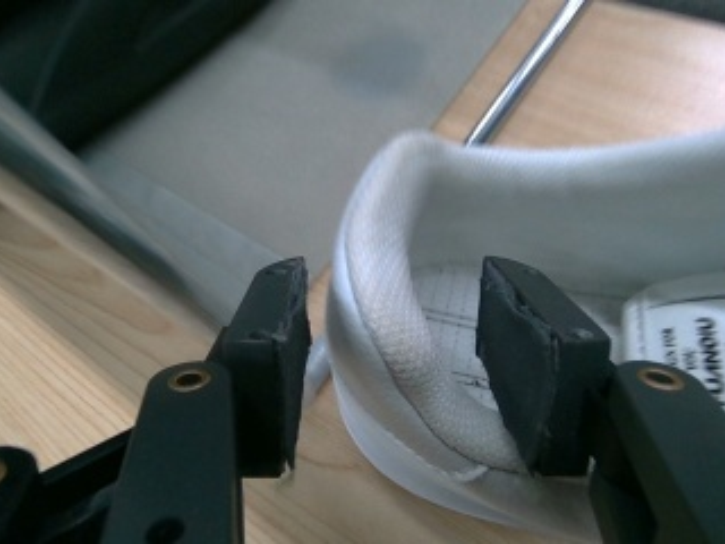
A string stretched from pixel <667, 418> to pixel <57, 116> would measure 27cm.
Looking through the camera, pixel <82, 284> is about 23cm away.
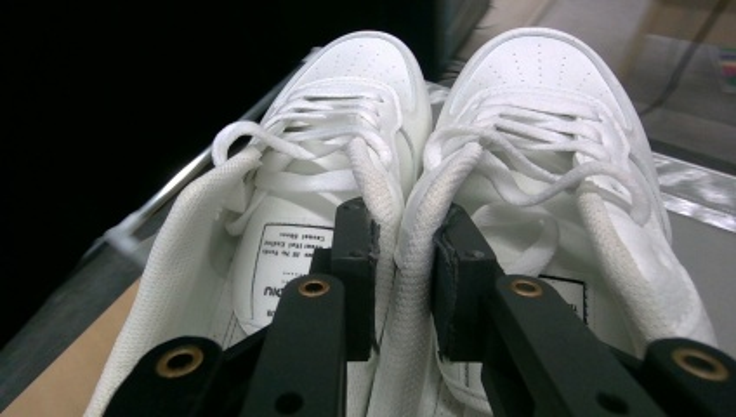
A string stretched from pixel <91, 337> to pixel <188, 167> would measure 30cm.
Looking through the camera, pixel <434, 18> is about 147cm away.
